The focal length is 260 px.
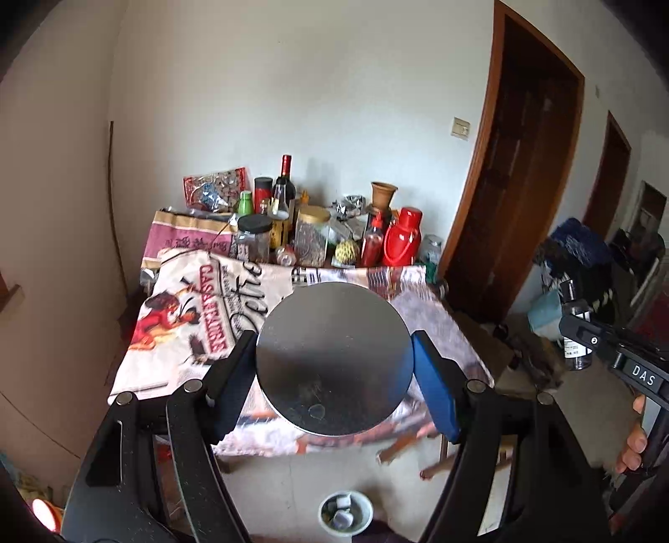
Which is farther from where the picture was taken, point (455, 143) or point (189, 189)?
point (455, 143)

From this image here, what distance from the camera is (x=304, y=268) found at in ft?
2.339

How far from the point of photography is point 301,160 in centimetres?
86.5

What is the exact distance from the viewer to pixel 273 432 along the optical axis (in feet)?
1.178

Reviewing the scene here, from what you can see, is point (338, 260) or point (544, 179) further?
point (544, 179)

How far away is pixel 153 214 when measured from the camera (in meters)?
0.829

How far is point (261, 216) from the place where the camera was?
64.3 centimetres

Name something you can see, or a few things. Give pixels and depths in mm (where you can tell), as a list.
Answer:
- round silver metal tin (333, 359): 95 mm
- small pale waste bin (345, 518)
- dark wine bottle (289, 185): 740 mm

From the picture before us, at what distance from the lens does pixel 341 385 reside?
3.57 inches

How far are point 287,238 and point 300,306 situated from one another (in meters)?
0.675

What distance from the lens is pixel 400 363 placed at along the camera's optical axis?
9.8 cm

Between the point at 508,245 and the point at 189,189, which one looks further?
the point at 508,245

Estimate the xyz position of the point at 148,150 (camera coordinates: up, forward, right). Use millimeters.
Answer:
(444, 698, -701)

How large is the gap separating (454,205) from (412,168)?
292mm

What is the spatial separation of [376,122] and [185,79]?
72.0cm

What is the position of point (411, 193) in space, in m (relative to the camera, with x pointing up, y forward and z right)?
(0.317, 1.011, 0.318)

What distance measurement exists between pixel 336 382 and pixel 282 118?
896mm

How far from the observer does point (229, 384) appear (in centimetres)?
7.7
